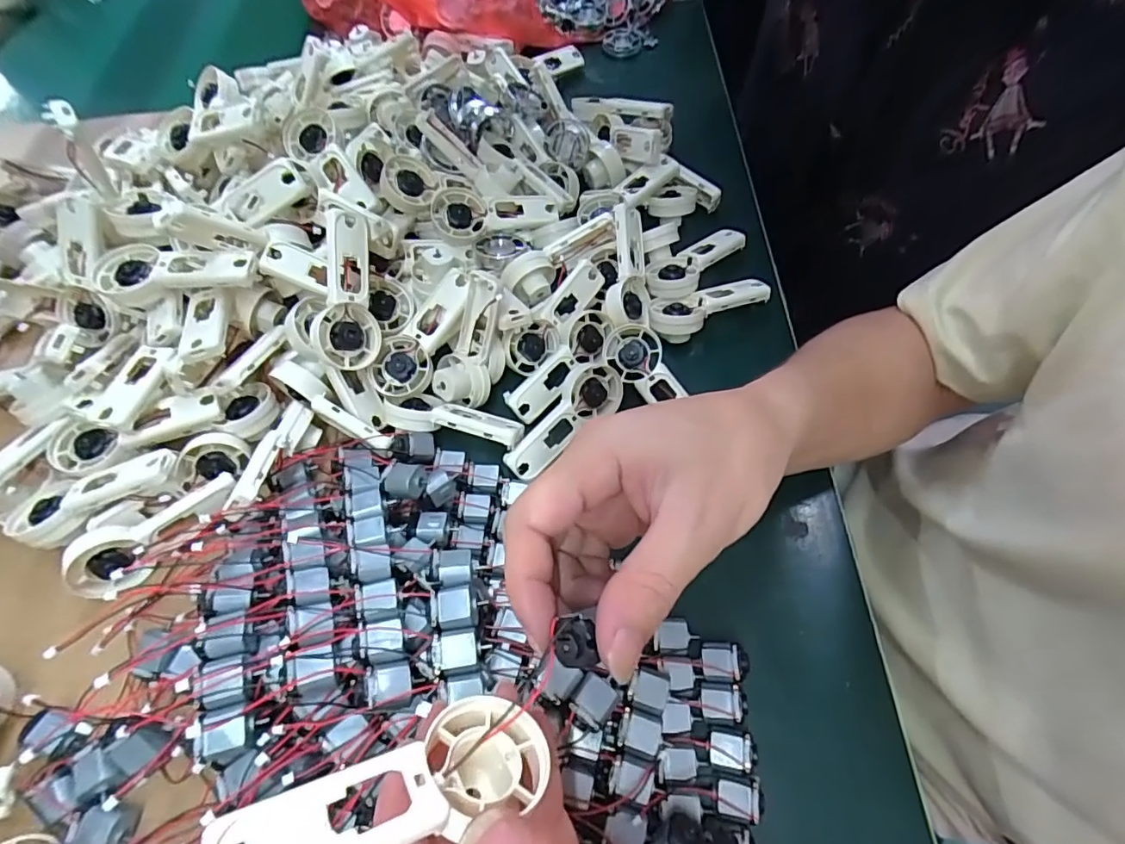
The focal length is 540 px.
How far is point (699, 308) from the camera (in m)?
0.372
